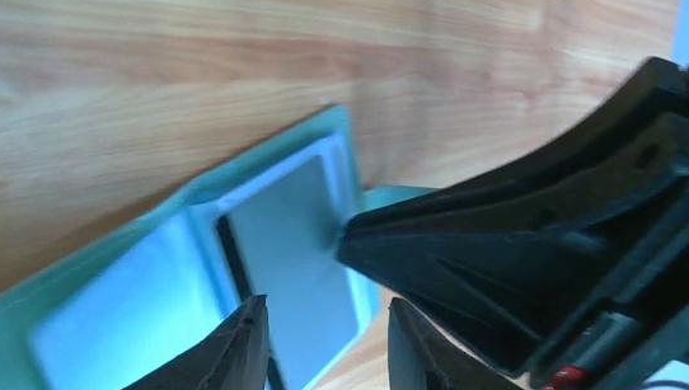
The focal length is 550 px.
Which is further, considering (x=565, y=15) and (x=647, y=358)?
(x=565, y=15)

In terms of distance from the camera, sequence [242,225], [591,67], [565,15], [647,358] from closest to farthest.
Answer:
[647,358], [242,225], [565,15], [591,67]

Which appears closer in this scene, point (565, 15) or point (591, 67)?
point (565, 15)

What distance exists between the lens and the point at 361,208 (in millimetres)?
241

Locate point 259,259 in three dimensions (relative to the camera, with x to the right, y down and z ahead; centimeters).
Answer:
(-3.0, 2.3, 19.0)

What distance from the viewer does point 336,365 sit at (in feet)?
0.83

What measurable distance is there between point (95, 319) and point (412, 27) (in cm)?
18.1

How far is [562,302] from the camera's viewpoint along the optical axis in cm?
17.4

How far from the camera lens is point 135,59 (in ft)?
0.52

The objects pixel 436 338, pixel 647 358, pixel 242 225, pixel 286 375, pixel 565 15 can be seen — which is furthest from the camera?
pixel 565 15

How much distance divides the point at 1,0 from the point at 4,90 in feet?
0.07

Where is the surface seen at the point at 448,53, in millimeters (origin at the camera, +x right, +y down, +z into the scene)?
(51, -69, 281)

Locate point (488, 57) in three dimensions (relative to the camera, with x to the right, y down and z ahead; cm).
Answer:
(7.9, -7.5, 31.3)

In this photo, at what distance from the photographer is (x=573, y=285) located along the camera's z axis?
6.70 inches

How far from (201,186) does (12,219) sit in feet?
0.19

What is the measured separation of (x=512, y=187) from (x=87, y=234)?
0.13 m

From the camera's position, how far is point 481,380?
88 mm

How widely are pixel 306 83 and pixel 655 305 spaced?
0.453ft

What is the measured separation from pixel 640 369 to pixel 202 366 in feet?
0.44

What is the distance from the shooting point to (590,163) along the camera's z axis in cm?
16.9

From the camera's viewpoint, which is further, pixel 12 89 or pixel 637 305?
pixel 637 305

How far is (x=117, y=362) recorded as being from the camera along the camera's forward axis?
163 millimetres

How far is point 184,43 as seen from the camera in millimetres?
170
